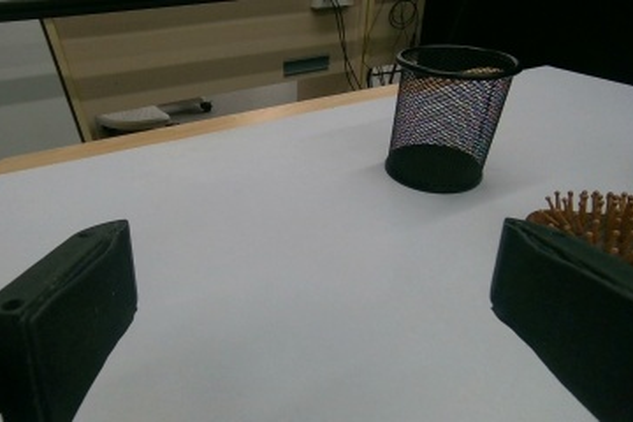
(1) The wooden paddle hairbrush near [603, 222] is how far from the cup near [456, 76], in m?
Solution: approx. 0.128 m
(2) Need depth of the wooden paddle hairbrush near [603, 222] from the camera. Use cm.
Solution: approx. 23.1 cm
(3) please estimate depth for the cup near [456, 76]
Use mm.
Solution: approx. 260 mm
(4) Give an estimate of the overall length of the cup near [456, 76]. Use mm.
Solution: approx. 124 mm
